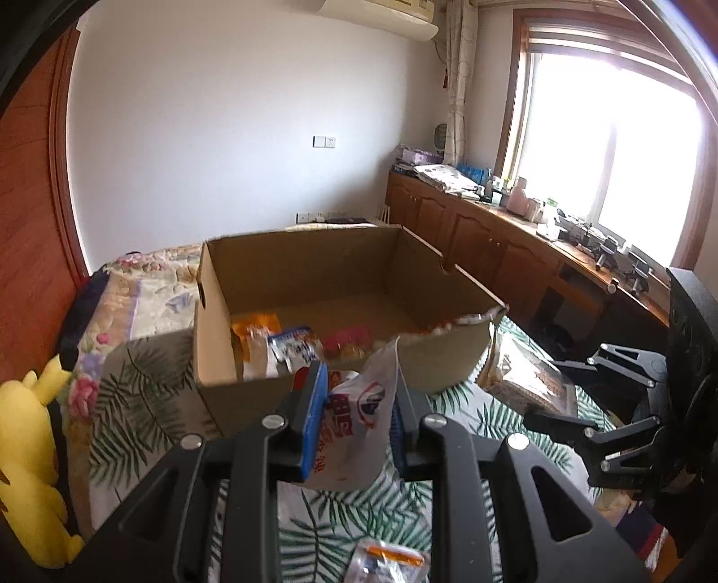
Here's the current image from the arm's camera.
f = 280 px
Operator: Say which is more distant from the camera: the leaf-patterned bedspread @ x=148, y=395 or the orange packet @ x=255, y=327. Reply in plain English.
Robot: I'd go with the orange packet.
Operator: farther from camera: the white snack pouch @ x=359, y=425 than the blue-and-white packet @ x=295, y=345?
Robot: No.
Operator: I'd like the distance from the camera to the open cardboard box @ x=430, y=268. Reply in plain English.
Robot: It's 39.1 cm away.
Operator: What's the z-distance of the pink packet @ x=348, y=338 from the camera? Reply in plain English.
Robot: 35.2 cm.
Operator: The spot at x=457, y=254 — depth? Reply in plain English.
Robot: Looks like 170.1 cm.
